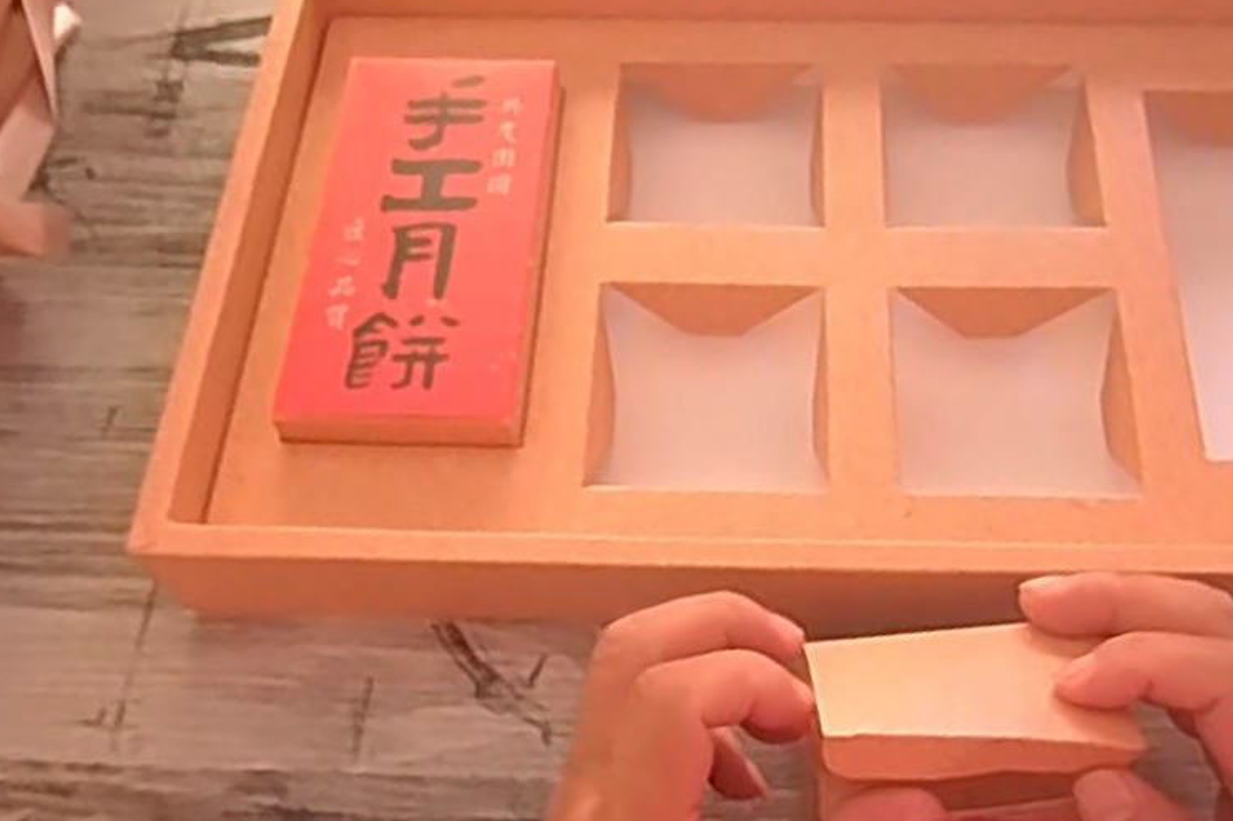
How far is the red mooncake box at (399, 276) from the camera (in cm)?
47.9
